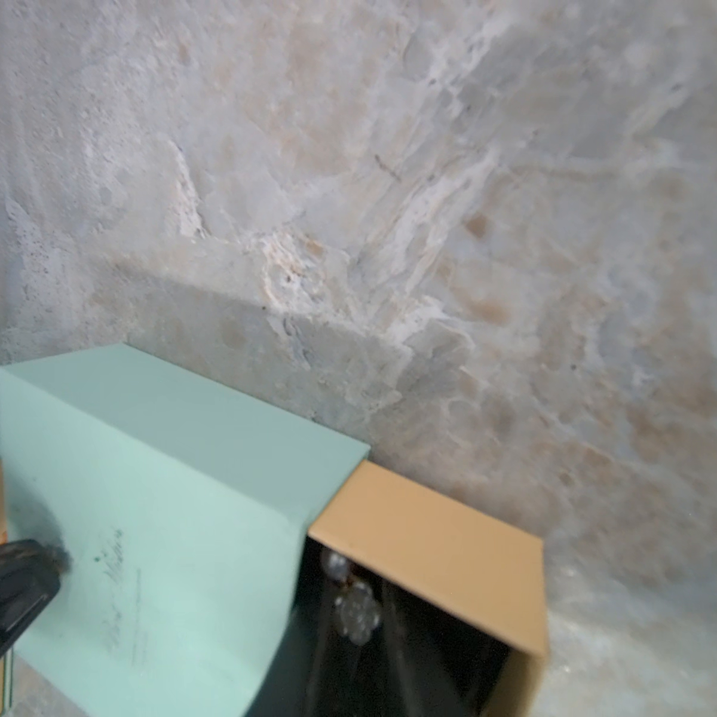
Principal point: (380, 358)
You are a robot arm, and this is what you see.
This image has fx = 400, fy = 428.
### Vector, fingertips to the earrings, camera axes x forward, y right, z up, cm.
(-0.6, -0.2, -0.1)

